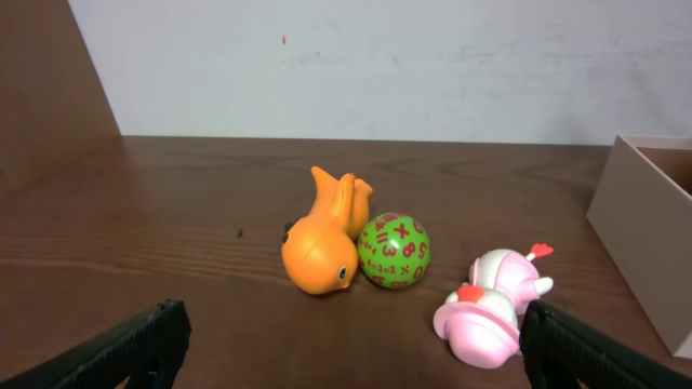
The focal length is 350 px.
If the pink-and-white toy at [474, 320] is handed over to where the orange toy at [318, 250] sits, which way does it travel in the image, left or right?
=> left
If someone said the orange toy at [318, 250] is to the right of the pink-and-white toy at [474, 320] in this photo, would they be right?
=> no
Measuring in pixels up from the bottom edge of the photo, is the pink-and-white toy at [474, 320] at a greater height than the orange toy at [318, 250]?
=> no
